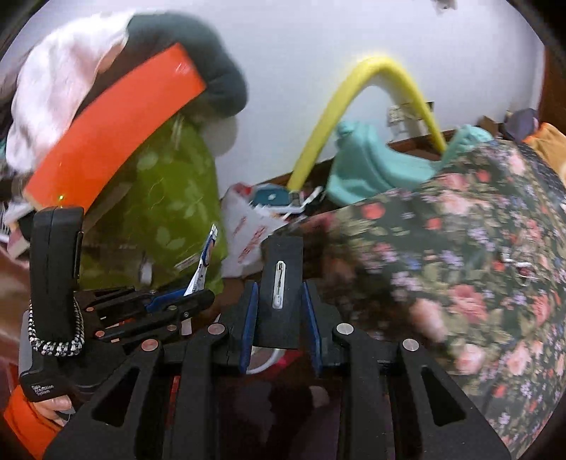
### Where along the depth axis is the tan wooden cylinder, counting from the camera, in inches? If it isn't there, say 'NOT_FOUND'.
NOT_FOUND

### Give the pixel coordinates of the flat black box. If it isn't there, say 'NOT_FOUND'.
column 281, row 282

